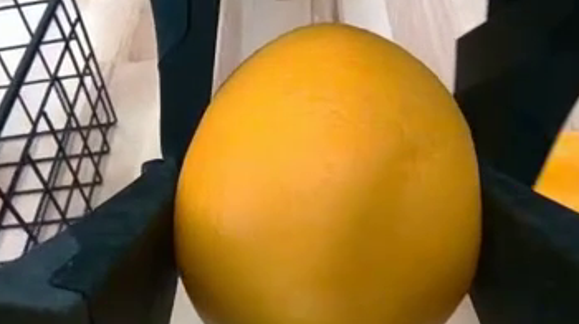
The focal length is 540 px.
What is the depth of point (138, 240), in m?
0.075
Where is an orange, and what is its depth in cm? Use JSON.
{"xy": [328, 199], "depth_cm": 7.7}
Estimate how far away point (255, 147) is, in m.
0.082
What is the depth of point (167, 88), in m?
0.108
